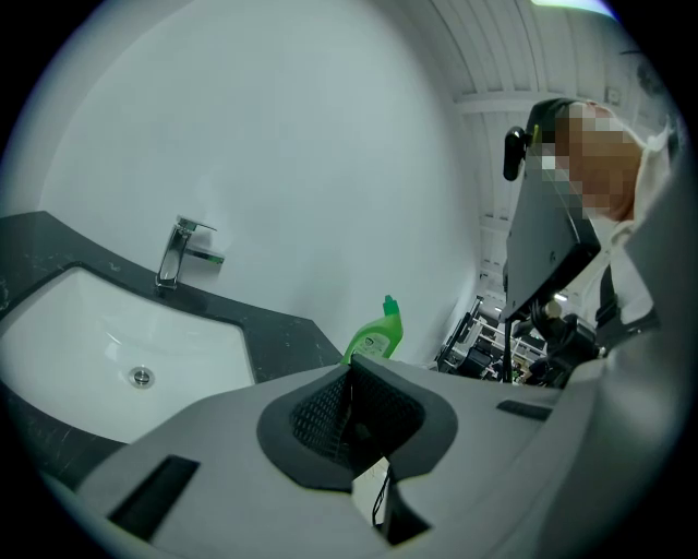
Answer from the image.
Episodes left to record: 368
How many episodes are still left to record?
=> There are 368 episodes left to record.
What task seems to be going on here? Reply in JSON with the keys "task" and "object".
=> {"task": "handling a bottle beside a sink, possibly for cleaning", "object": "green bottle"}
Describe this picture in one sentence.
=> A fisheye view over a grey gripper shows a white sink with a chrome faucet set in a dark counter, a green bottle near the gripper, and a person with a blurred face beside a mounted screen or tablet on the right.
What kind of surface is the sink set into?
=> The sink is set into a dark, stone-like countertop with faint light markings.
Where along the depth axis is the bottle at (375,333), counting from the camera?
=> About 1.0 ft
